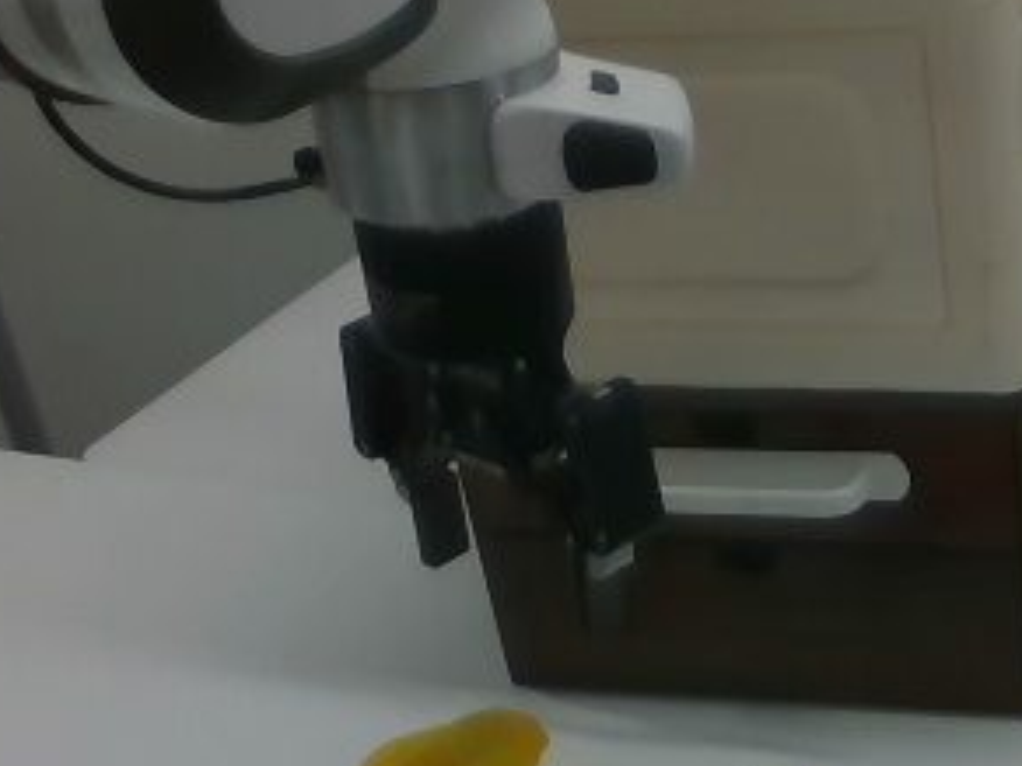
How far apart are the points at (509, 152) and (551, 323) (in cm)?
7.2
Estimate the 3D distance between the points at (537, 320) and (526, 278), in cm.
1.6
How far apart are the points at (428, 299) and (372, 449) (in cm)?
12.4
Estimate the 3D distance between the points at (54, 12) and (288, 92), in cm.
7.1
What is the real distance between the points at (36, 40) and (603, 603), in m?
0.282
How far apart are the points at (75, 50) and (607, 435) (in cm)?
22.1
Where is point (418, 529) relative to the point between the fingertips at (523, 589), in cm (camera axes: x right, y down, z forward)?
-4.4, -2.5, 1.2
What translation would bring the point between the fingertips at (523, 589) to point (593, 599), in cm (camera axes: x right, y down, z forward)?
3.2, 0.5, -4.1
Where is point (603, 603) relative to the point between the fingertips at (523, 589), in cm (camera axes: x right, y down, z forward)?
3.6, 0.7, -4.5
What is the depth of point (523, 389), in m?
0.776
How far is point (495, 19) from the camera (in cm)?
70.7
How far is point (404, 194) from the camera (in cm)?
72.5
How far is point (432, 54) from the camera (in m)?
0.700
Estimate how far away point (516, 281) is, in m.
0.755
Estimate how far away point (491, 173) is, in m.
0.725
